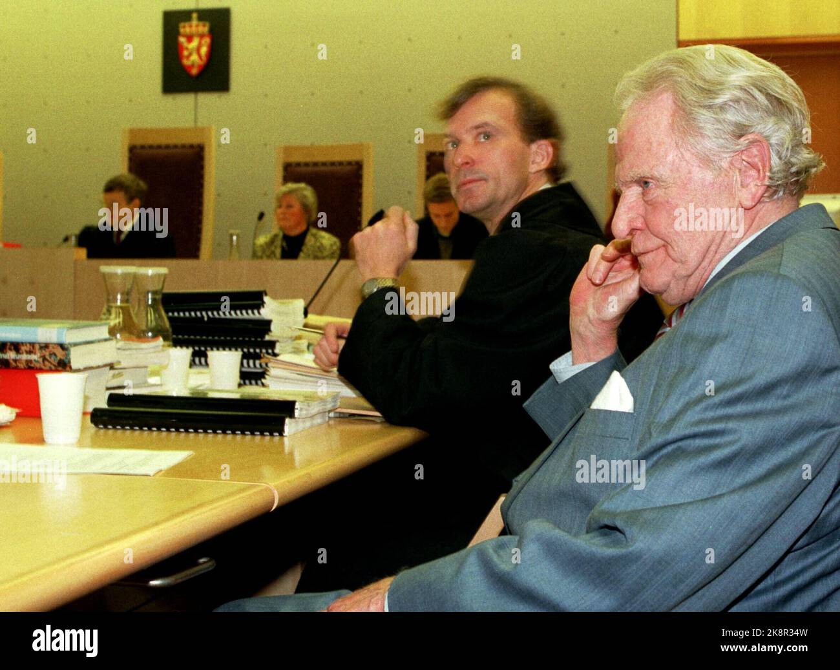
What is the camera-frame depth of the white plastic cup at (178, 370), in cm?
178.1
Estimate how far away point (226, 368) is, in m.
1.85
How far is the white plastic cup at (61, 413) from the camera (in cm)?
129.5
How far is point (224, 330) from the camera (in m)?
2.07
